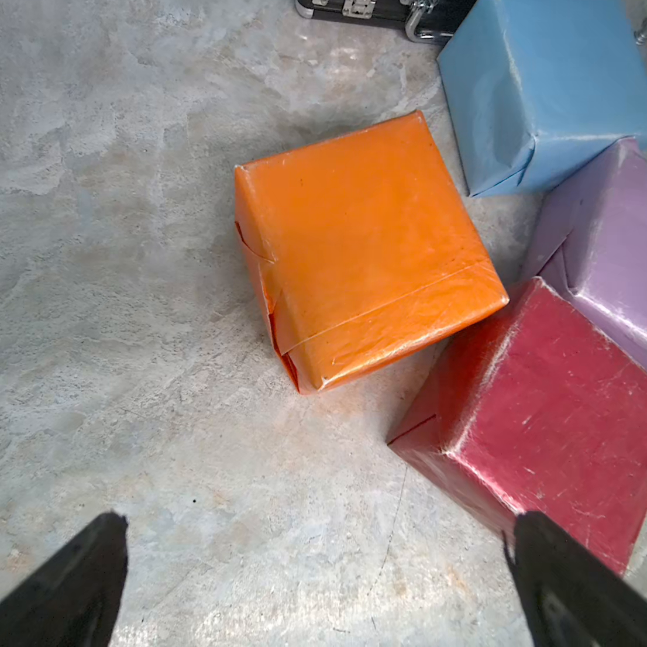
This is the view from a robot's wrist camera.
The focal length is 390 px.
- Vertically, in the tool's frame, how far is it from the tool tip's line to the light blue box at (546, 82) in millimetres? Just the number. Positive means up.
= 93
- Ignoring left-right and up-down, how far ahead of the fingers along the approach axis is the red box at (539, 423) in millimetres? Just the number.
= 118
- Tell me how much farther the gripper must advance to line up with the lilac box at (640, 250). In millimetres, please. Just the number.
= 200
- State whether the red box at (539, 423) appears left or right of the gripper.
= right
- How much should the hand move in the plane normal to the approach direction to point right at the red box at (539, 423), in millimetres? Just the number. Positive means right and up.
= 133, -79
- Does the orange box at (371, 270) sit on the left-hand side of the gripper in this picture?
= no
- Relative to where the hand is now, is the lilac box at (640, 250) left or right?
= right
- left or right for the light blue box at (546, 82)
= right
